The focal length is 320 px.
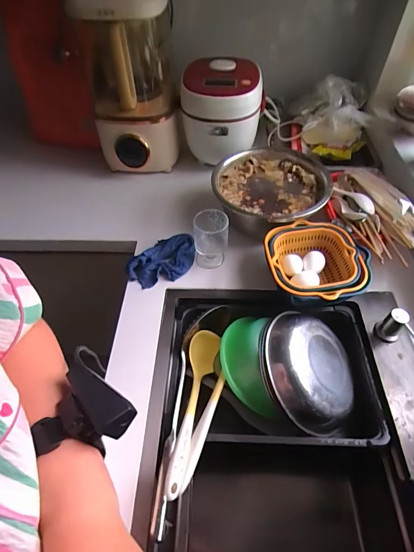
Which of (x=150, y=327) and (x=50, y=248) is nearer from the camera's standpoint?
(x=150, y=327)

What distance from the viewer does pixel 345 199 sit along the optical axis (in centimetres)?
75.2

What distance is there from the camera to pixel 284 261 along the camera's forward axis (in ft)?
2.051

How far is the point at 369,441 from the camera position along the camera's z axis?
49.6 cm

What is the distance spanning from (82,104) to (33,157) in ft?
0.855

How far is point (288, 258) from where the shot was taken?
62.5cm

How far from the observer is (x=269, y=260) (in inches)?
23.82

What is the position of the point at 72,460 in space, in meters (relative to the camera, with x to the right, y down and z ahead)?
(-0.106, 0.146, 0.255)

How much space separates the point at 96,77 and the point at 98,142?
153 millimetres

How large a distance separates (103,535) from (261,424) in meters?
0.391

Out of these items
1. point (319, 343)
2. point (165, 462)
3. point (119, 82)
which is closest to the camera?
point (165, 462)

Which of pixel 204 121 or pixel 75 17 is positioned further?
pixel 204 121

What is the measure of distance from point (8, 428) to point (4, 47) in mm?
927

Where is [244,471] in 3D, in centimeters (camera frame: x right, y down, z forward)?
(9.2, 48.8, 80.4)

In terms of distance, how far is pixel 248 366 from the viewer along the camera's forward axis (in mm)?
554

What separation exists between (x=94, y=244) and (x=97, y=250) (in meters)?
0.021

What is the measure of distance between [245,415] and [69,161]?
855 mm

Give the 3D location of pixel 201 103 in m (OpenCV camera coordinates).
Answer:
(-0.013, -0.399, 0.744)

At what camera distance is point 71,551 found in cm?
20.7

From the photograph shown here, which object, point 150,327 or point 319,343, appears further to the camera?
point 150,327

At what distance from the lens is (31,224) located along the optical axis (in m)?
1.011

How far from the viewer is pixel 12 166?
3.191ft

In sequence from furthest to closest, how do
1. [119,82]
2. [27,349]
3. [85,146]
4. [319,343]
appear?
[85,146] > [119,82] > [319,343] > [27,349]
